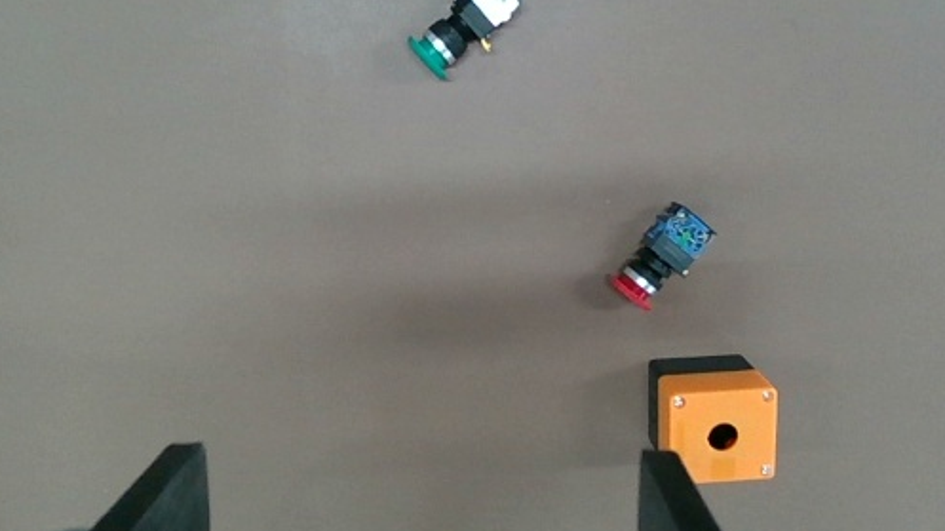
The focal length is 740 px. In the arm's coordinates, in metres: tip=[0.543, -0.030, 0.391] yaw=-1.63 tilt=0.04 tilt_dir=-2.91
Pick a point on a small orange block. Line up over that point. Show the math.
Small orange block: at (712, 402)
Going straight down, the gripper lands at: (453, 199)
Gap right in the image ≈ 0.182 m
Gap up in the image ≈ -0.140 m
Image right, in the arm's axes = (cos(yaw), sin(yaw)) = (cos(-1.63), sin(-1.63)) = (-0.059, -0.998)
Image up, in the arm's axes = (-sin(yaw), cos(yaw)) = (0.998, -0.059)
Move = gap right * image right + gap up * image up = 0.182 * (-0.059, -0.998) + (-0.140) * (0.998, -0.059) = (-0.150, -0.173) m
Target = tip + move = (0.543, -0.030) + (-0.150, -0.173) = (0.393, -0.203) m
Length of the move = sqrt((-0.150)^2 + (-0.173)^2) = 0.229 m
Already lined up (within 0.02 m)? 0.229 >= 0.02, so no
